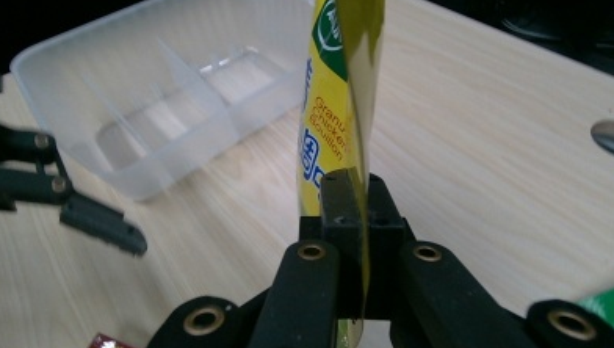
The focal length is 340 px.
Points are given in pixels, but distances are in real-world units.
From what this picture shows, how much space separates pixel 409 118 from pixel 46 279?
33.7 cm

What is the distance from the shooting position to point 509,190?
0.899ft

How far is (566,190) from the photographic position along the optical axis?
26.9 centimetres

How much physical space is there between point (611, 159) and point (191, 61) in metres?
0.422

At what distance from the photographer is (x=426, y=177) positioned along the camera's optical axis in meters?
0.289

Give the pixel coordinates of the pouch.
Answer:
(339, 83)

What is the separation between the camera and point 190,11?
14.08 inches

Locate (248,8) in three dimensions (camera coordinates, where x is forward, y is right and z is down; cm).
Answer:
(38.5, -6.6, -18.8)

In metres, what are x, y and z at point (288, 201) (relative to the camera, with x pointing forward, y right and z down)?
(0.287, -0.015, 0.023)

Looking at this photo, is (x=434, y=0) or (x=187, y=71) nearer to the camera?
(x=187, y=71)

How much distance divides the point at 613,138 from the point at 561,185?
0.273ft

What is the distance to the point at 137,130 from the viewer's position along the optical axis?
1.166 feet

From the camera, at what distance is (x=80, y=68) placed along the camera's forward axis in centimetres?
32.0

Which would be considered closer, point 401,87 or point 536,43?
point 401,87

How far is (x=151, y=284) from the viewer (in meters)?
0.253

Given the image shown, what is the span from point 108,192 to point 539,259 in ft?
1.162

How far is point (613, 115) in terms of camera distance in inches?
12.39

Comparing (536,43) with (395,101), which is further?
(536,43)
